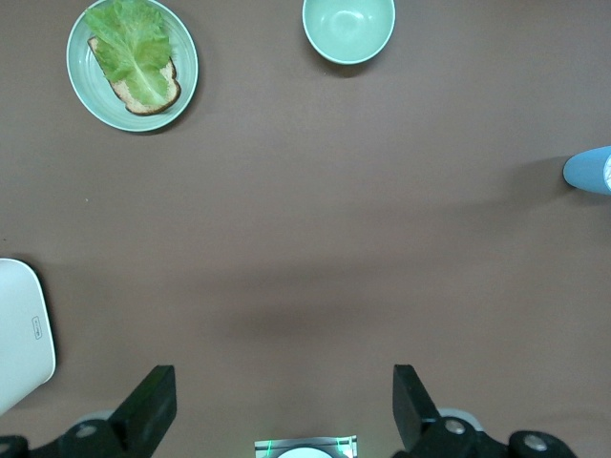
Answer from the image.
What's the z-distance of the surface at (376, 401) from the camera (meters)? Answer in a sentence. Along the camera's viewing axis, the surface at (376, 401) is 0.692 meters out.
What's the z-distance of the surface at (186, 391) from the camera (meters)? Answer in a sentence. Along the camera's viewing axis, the surface at (186, 391) is 0.681 meters out.
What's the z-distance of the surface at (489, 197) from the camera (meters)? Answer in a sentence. Along the camera's viewing axis, the surface at (489, 197) is 0.633 meters out.
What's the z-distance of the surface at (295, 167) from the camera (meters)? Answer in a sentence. Along the camera's viewing axis, the surface at (295, 167) is 0.618 meters out.
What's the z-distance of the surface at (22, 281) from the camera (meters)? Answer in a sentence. Along the camera's viewing axis, the surface at (22, 281) is 0.589 meters out.
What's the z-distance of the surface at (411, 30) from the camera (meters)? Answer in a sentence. Along the camera's viewing axis, the surface at (411, 30) is 0.585 meters out.
